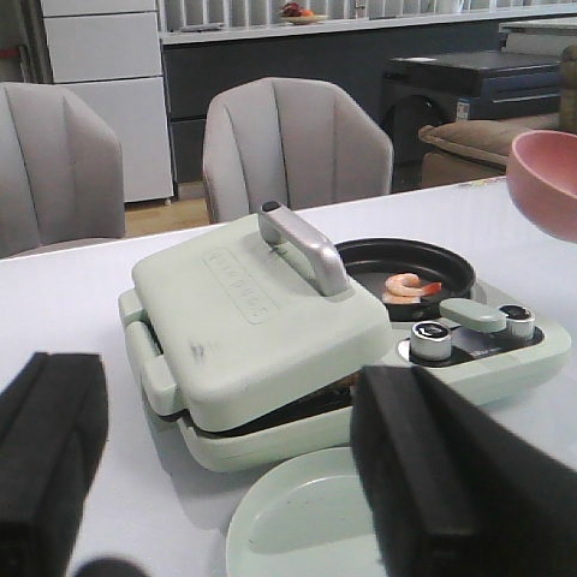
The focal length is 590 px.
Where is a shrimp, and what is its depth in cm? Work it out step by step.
Position in the image: (402, 285)
Edge pixels: (386, 284), (441, 284)
Apparent size = 441 - 386 = 55 px
True size ≈ 5.4 cm
Distance from the camera = focal length * true size / apparent size = 590 * 5.4 / 55 = 57.9 cm
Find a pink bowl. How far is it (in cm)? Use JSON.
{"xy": [554, 167], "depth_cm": 54.8}
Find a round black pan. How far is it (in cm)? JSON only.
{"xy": [372, 259], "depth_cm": 68.3}
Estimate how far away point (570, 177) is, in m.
0.548
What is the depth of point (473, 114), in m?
2.056
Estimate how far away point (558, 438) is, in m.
0.483
